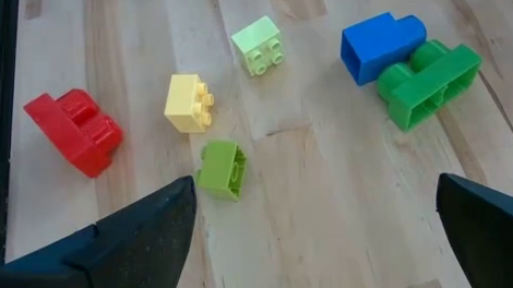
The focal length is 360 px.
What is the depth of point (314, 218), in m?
0.235
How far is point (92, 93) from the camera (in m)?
0.290
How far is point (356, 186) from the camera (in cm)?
24.1
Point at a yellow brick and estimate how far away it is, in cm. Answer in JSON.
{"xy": [190, 99], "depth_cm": 24.3}
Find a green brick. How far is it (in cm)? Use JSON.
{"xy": [222, 171], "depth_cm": 22.1}
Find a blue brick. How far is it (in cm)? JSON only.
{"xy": [382, 39], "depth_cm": 24.8}
